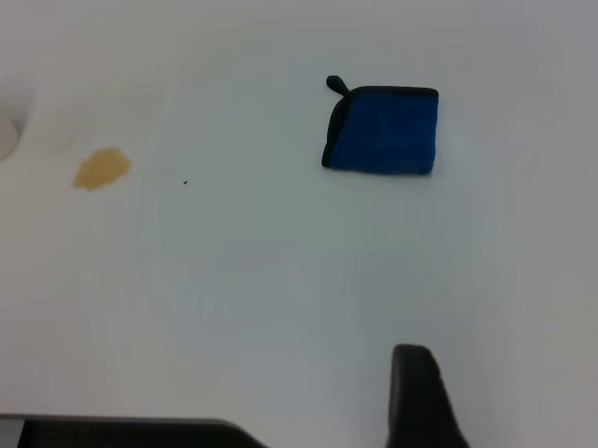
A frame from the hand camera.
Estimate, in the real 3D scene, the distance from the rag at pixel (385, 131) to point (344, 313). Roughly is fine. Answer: 20 centimetres.
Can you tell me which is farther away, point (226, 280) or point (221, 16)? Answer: Point (221, 16).
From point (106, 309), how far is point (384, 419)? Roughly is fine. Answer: 27 centimetres.
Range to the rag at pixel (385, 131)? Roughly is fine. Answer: 60 centimetres.
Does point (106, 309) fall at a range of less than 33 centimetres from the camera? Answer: No.
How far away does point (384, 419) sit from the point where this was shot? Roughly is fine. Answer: 46 centimetres.
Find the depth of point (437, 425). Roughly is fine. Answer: 9 centimetres.
